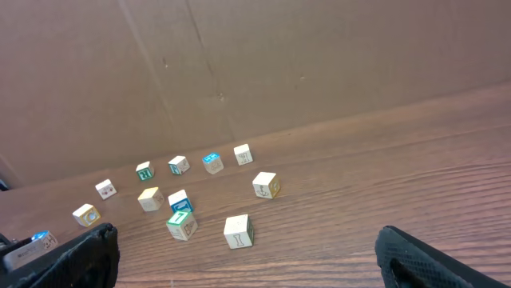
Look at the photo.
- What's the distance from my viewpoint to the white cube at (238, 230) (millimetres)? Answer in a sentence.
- In this image, the depth of the white cube at (238, 230) is roughly 326 millimetres.
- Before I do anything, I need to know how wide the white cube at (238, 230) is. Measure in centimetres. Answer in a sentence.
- The white cube at (238, 230) has a width of 3.8 centimetres.
